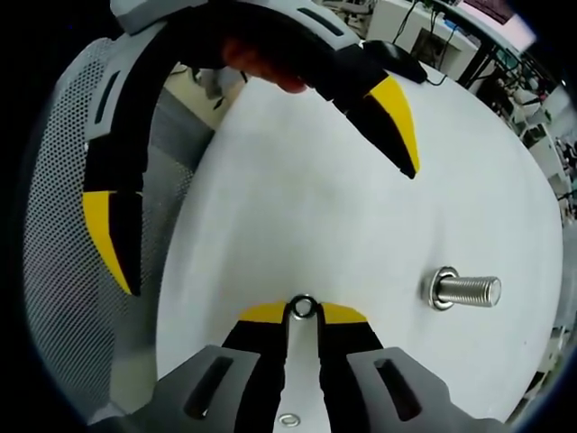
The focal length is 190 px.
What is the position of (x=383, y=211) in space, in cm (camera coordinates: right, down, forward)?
(6.8, -0.7, 13.6)

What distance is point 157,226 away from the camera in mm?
134

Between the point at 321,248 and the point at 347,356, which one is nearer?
the point at 347,356

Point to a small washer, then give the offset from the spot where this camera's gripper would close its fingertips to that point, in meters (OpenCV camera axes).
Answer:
(305, 306), offset (0.003, -0.004, -0.004)

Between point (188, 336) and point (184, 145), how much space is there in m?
0.164

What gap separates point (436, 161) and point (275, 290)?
0.629ft

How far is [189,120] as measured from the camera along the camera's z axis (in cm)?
13.3

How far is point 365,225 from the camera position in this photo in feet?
0.440

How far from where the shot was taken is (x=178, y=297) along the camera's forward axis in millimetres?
122

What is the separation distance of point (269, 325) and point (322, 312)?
1.32 inches

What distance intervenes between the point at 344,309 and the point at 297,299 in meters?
0.038

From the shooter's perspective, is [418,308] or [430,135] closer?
[418,308]

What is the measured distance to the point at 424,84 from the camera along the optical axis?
181 mm

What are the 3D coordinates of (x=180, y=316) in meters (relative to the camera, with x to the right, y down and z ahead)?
(-0.091, 0.076, 0.119)

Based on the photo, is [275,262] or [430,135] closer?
[275,262]

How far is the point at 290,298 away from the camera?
0.123 meters

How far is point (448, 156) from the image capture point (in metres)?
0.150

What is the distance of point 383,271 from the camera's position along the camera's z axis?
126 mm
